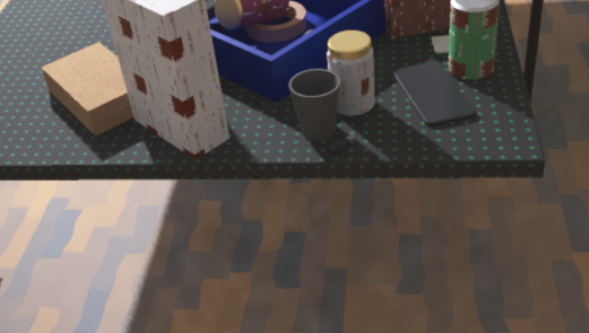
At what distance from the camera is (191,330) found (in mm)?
1685

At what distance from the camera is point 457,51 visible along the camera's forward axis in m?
1.140

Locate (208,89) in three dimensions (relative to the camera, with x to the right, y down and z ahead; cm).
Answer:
(-11.8, -10.5, 103.6)

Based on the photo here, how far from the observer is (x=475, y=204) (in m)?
1.921

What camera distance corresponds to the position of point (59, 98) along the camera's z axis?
1.225 metres

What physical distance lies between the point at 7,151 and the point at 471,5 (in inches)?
28.31

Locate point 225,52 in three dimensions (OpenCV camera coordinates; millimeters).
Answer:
(-109, -181, 1197)

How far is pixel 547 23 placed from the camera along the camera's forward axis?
2.551 meters

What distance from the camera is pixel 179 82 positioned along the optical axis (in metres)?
0.993

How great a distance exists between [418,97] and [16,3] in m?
0.893

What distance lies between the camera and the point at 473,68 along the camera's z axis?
45.10 inches

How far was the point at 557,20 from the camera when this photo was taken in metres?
2.555

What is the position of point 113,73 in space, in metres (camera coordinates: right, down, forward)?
(-0.288, -0.148, 1.190)

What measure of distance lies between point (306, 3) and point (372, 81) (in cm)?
35.1

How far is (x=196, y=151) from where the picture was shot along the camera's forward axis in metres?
1.069
